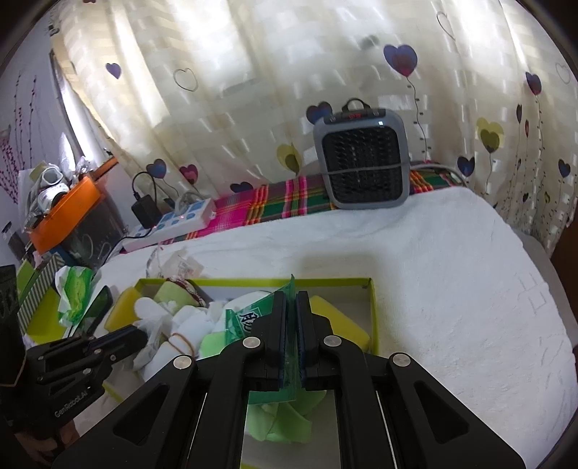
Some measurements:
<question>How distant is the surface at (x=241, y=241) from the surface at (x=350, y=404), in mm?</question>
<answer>283 mm.</answer>
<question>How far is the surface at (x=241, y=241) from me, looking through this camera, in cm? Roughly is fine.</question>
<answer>31 cm.</answer>
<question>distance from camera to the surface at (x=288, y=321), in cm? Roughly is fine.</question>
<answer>11 cm.</answer>
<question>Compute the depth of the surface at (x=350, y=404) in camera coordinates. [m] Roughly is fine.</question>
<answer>0.05 m.</answer>
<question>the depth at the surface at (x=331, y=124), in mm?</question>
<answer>234 mm.</answer>
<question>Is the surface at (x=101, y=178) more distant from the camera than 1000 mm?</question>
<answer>No.</answer>
